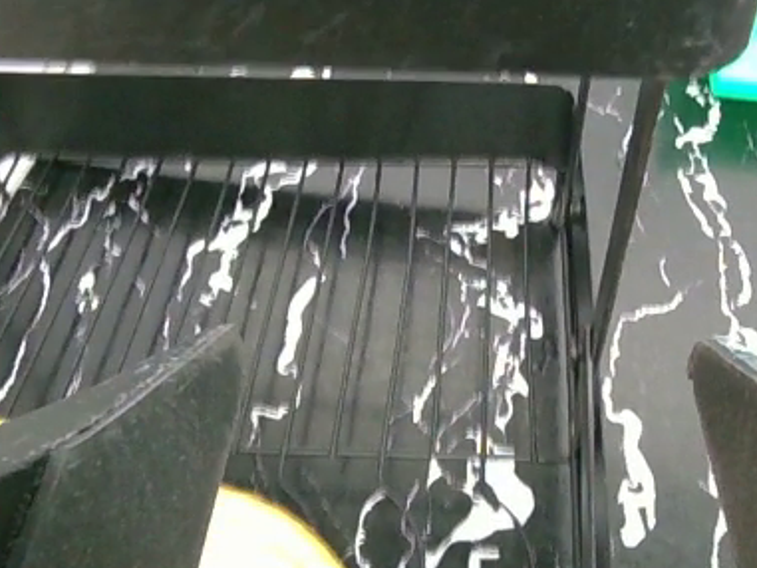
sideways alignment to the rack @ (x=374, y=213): Left by 5.0 centimeters
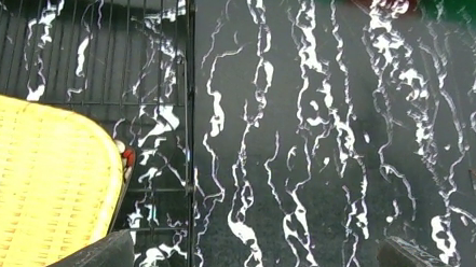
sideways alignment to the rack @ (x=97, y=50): Left by 17.4 centimeters
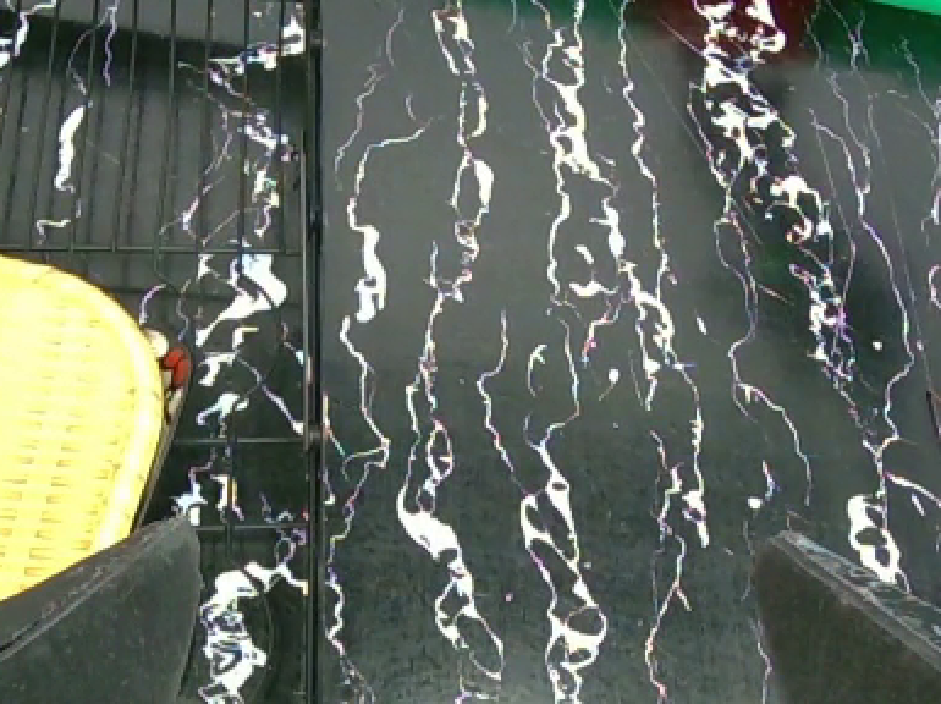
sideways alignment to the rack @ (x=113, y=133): Left by 18.0 centimeters
